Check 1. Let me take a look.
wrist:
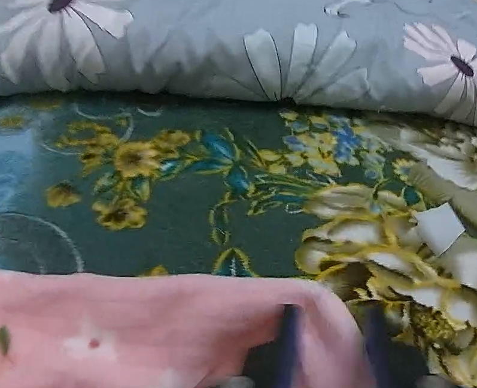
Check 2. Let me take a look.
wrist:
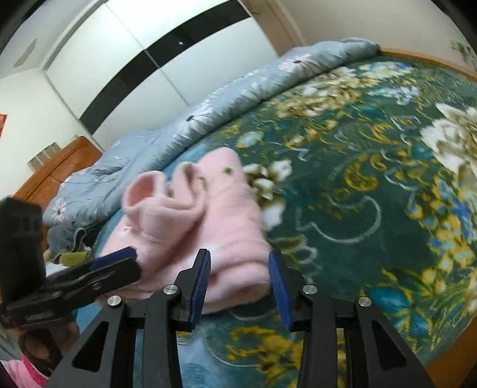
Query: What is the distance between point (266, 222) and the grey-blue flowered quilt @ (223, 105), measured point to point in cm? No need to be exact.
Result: 51 cm
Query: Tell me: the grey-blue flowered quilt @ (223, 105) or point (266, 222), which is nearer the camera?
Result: Point (266, 222)
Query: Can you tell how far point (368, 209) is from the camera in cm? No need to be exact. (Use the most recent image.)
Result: 16 cm
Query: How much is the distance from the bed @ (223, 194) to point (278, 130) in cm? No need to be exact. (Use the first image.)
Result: 9 cm
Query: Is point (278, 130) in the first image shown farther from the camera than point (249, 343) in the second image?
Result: Yes
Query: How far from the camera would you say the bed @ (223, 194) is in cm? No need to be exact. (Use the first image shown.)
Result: 28 cm
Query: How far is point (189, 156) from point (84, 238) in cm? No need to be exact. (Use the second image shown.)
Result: 56 cm
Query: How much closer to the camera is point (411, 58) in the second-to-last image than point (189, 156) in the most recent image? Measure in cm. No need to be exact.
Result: 25 cm
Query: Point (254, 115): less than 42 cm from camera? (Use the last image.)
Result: No
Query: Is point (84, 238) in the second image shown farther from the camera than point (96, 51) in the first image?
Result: Yes
